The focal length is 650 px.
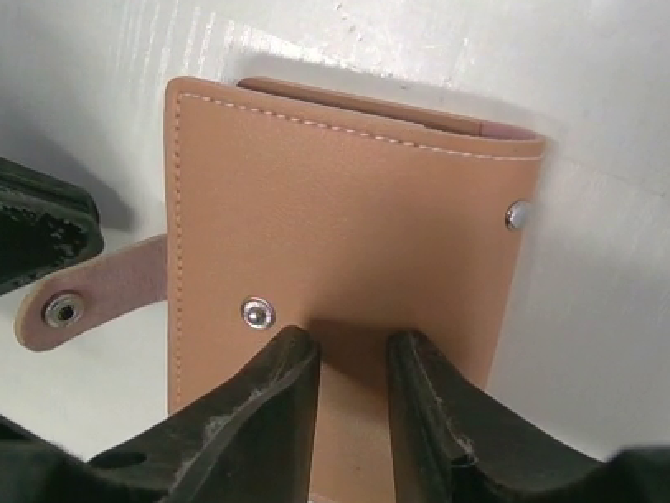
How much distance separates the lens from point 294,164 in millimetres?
138

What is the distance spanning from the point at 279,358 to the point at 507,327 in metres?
0.06

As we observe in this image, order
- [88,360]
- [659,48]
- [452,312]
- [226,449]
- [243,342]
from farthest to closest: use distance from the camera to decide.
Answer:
[88,360] > [243,342] > [452,312] > [659,48] > [226,449]

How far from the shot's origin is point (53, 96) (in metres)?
0.18

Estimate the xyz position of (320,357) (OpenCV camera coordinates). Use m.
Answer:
(-0.003, 0.024, 0.150)

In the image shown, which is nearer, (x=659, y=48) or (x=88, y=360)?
(x=659, y=48)

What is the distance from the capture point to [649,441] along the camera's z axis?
150 mm

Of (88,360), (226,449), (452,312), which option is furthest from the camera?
(88,360)

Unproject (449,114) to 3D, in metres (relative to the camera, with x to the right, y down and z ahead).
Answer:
(0.025, -0.030, 0.140)

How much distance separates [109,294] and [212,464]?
0.11 metres

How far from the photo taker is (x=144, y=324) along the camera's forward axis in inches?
7.81

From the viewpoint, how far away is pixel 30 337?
0.15 meters

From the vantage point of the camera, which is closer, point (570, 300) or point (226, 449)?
point (226, 449)

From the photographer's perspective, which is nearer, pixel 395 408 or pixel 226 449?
pixel 226 449

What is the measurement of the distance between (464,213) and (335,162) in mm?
29

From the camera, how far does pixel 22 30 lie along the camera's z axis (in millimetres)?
174

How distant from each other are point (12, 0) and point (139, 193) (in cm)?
5.9

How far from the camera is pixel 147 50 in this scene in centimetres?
16.2

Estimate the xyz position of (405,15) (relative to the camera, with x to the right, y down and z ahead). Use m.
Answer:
(0.015, -0.049, 0.136)

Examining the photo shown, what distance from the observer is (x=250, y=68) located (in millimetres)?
154

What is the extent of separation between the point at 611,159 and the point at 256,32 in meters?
0.08

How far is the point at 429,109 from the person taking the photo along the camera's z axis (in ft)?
0.46

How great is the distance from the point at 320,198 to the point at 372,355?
0.04 meters
